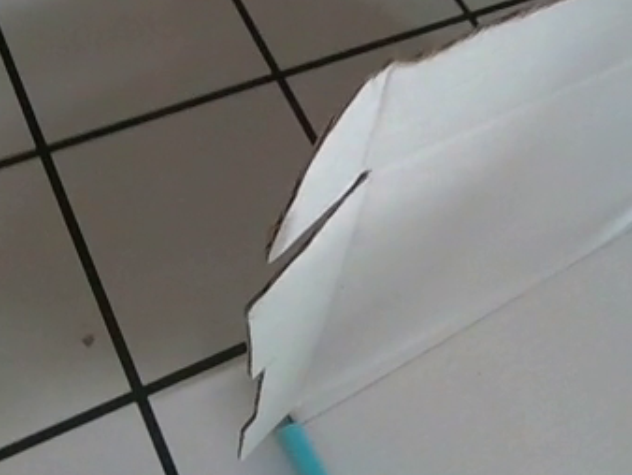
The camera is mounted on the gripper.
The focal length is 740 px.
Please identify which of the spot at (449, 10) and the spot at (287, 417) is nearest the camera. the spot at (287, 417)
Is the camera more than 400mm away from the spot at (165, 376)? no
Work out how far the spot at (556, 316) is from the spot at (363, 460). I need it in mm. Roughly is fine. ~94mm
